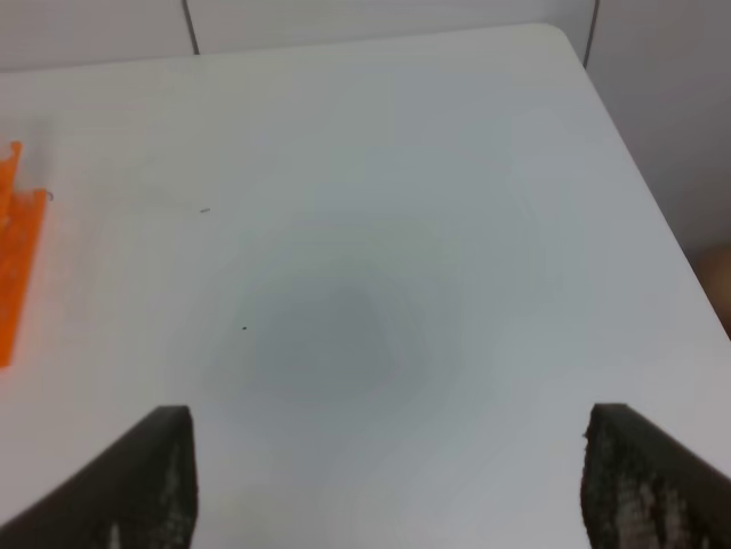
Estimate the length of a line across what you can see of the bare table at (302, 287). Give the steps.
Real size ≈ 46.5 cm
Endpoints: (30, 287), (699, 287)
Apparent size = 699 - 30 = 669 px
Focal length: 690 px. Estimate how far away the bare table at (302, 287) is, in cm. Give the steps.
Distance from the camera = focal length · real size / apparent size = 690 · 46.5 / 669 = 48.0 cm
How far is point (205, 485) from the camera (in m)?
0.394
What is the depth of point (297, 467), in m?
0.400
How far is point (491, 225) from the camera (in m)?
0.522
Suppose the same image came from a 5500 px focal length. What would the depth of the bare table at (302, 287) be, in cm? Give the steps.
Distance from the camera = focal length · real size / apparent size = 5500 · 46.5 / 669 = 382.3 cm
